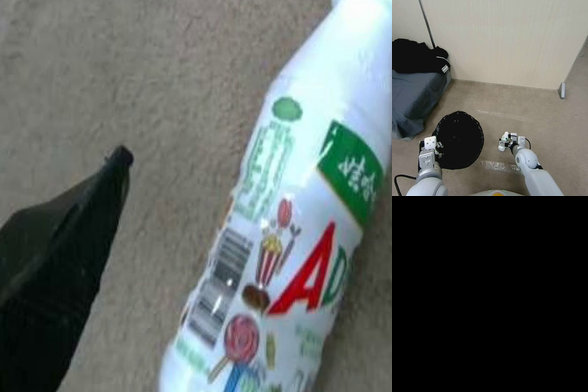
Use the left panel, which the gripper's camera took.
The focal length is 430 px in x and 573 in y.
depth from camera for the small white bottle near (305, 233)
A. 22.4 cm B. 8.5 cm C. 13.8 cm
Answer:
C
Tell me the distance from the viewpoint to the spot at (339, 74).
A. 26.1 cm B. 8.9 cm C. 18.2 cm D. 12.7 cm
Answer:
D
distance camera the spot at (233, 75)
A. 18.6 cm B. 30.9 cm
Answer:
A
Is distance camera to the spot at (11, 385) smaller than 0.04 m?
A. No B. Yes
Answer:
A
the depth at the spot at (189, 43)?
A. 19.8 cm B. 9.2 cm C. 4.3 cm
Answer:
A
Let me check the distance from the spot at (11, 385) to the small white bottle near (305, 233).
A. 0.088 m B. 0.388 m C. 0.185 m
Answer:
A
